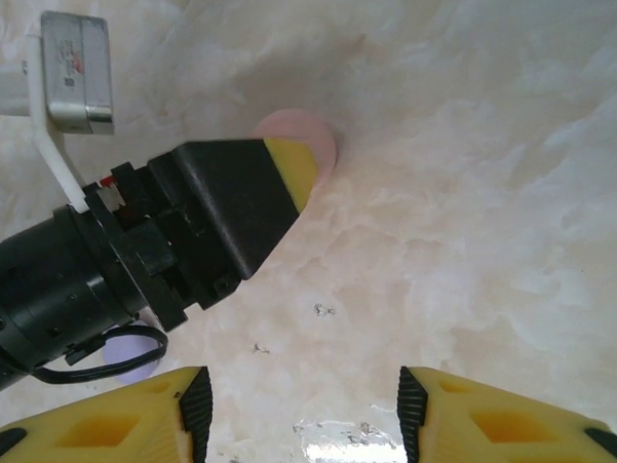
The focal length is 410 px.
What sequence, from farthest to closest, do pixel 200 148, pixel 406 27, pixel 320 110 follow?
pixel 320 110 > pixel 406 27 > pixel 200 148

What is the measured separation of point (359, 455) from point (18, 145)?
0.412m

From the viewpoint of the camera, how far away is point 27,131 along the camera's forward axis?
1.254 feet

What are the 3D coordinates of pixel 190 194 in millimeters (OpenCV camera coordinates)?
(-46, -14, 155)

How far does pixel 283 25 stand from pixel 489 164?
0.150 meters

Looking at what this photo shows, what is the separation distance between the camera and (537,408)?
0.069m

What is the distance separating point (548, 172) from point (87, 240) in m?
0.202

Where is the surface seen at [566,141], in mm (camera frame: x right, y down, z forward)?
(117, -41, 183)

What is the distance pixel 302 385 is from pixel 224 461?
0.292 feet

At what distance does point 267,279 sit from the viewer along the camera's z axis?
0.257 metres

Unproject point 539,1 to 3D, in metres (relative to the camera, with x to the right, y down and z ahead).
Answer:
(0.107, -0.107, 0.187)

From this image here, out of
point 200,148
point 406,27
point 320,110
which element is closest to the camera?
point 200,148

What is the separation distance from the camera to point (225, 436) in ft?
0.899

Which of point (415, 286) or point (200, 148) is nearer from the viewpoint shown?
point (200, 148)

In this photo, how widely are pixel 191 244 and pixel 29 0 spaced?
38.5 cm

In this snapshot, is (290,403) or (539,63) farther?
(290,403)

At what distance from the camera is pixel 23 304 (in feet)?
0.494

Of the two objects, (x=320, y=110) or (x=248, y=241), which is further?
(x=320, y=110)

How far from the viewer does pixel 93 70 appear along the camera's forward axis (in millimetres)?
151

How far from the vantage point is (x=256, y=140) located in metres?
0.166

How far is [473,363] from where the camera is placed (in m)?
0.201

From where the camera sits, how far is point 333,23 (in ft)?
0.771

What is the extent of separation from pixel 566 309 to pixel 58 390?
406 millimetres
